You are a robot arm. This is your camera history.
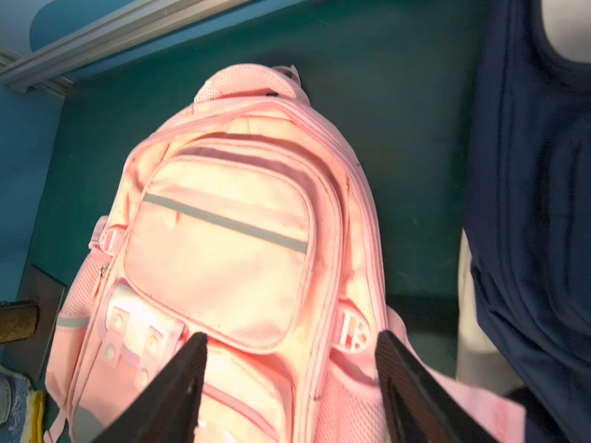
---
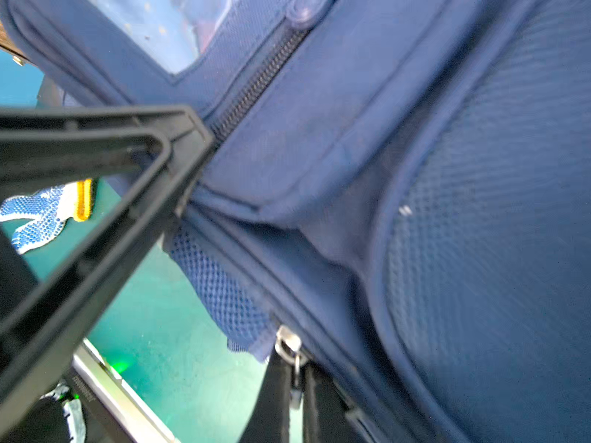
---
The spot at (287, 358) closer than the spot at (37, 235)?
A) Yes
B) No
A)
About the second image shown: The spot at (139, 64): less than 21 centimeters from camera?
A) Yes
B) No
A)
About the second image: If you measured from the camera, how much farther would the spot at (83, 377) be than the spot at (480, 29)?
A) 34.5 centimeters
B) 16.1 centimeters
B)
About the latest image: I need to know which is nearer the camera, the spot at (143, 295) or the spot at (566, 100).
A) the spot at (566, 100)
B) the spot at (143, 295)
A)
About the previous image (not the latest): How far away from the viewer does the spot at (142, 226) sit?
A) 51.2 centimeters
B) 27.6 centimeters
B)
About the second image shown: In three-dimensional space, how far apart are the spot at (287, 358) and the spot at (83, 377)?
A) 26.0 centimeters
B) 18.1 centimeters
A)
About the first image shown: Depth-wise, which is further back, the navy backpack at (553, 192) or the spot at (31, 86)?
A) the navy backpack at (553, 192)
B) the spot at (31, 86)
B)
